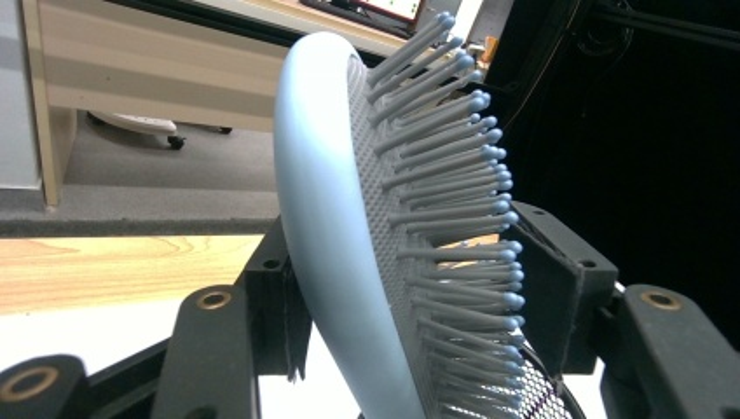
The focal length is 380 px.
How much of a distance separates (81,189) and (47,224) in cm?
19.9

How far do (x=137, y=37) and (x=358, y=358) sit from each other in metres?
1.23

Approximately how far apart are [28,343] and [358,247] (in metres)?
0.24

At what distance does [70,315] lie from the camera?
224mm

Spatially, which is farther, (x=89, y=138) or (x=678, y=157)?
(x=89, y=138)

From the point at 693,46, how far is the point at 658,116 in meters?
0.19

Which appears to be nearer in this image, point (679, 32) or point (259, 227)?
point (679, 32)

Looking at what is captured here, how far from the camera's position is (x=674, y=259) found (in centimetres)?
106.1

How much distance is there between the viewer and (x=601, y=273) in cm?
7.3

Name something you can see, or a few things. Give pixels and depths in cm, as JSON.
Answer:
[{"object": "brush", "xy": [334, 217], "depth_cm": 6.5}]

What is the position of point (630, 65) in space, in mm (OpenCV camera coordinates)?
(809, -448, 1168)

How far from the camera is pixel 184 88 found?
1139 millimetres

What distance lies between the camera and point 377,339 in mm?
69

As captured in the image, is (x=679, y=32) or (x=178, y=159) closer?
(x=679, y=32)

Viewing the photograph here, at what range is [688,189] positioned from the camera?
103.1 cm

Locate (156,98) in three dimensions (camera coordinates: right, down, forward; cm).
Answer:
(-64.0, -33.1, 112.3)

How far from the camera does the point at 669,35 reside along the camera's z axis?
104.8 centimetres

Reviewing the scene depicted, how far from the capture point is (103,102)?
107.2 cm
